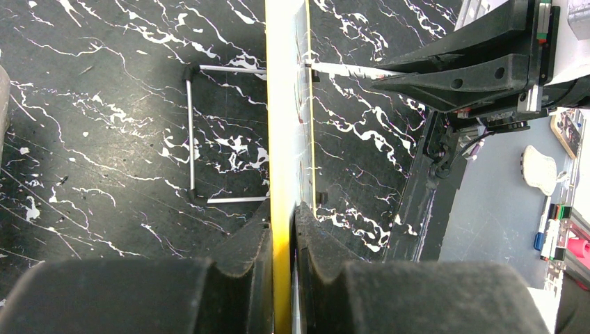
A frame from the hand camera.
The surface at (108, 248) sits 0.289 metres from the camera.
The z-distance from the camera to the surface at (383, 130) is 0.471 metres.
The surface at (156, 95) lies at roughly 0.318 metres from the camera.
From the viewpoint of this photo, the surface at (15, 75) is 0.265 metres away.
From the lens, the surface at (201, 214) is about 0.333 metres away.
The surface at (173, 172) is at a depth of 0.322 metres.
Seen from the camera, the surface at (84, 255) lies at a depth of 0.280 metres.
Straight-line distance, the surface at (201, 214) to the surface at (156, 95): 0.137 metres.
